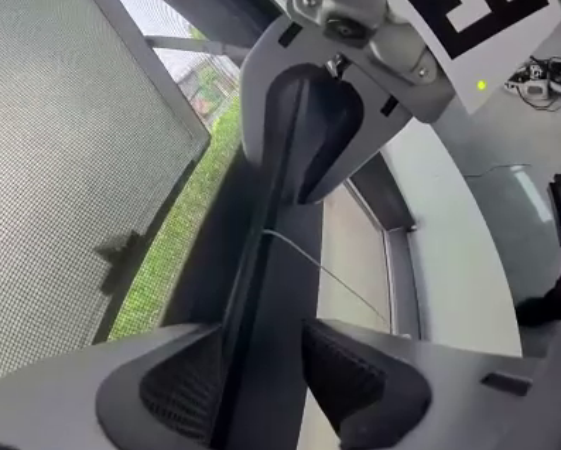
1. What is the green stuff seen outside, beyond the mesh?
Grass or low greenery
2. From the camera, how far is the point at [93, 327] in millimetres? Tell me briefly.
The scene depth at the point at [93, 327] is 248 millimeters.
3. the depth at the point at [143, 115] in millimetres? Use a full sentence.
The estimated depth of the point at [143, 115] from the camera is 393 millimeters.
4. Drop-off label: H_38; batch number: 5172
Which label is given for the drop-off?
The drop-off label is H_38.
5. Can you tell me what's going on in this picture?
A gripper with dark ribbed finger pads is held near a window with a mesh screen, with green grass visible outside and a grey floor off to the right.
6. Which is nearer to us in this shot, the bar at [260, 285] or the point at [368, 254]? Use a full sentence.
Depth-wise, of the bar at [260, 285] and the point at [368, 254], the nearer is the bar at [260, 285].
